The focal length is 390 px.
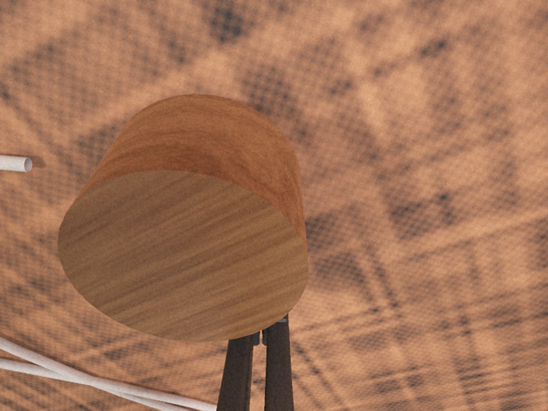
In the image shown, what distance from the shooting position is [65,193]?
0.091 m

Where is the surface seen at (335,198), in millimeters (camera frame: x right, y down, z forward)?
(14, -2, 91)

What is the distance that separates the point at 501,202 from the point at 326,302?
0.174 ft

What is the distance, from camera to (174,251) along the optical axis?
0.064 meters

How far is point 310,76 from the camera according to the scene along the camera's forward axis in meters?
0.073

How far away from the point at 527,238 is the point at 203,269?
0.270ft

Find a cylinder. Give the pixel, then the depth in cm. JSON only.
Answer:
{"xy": [191, 223], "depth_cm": 6.1}

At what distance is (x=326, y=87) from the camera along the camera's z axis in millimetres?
75

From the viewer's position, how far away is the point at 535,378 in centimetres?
14.1

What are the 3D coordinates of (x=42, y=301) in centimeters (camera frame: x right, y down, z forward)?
(-6.8, 2.8, 11.5)

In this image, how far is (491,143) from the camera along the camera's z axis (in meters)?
0.082

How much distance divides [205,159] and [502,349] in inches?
4.92

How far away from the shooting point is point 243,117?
7.2 centimetres

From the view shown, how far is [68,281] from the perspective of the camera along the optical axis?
110 mm
